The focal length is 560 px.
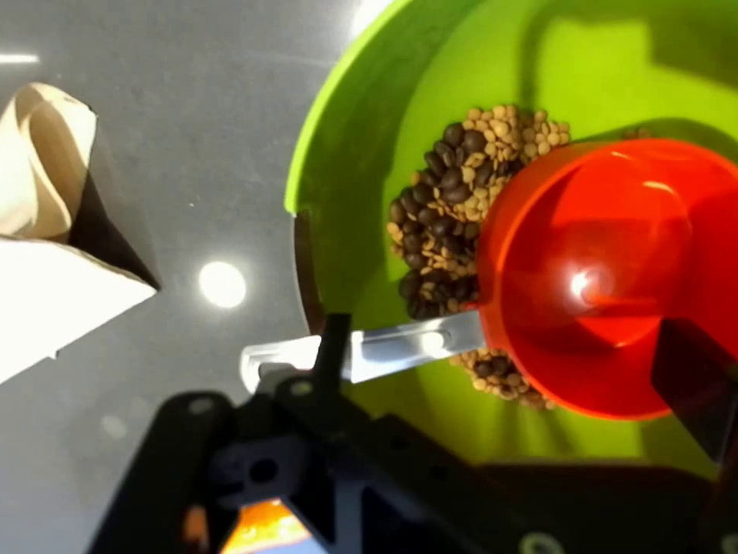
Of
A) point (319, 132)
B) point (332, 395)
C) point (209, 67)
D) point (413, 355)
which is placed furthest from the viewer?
point (209, 67)

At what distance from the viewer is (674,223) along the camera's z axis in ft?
0.659

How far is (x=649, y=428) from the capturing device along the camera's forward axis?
0.212 metres

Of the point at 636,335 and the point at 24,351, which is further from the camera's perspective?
the point at 24,351

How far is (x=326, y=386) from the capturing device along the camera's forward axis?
0.118 metres

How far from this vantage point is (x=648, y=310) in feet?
0.687

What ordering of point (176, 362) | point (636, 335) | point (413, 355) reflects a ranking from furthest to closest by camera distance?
point (176, 362) → point (636, 335) → point (413, 355)

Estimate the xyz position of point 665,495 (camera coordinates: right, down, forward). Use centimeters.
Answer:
(4.7, 3.5, 8.7)

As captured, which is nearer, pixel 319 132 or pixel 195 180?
pixel 319 132

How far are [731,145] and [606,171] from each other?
0.143ft

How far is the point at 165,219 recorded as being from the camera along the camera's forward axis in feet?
0.944

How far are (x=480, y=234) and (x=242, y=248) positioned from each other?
0.400 feet

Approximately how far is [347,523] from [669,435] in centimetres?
16.1

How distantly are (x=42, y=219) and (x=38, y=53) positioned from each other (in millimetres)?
77

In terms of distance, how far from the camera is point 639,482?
0.090m

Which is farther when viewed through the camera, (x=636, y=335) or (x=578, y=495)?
(x=636, y=335)

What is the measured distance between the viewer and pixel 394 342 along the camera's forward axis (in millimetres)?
181

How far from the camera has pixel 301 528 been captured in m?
0.277

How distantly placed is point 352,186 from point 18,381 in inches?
11.50

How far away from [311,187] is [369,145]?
3.4cm

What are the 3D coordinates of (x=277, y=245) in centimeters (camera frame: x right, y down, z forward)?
(-4.4, -1.5, 27.5)

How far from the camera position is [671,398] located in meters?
0.147

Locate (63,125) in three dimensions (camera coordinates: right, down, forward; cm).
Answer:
(-14.5, -7.3, 27.9)
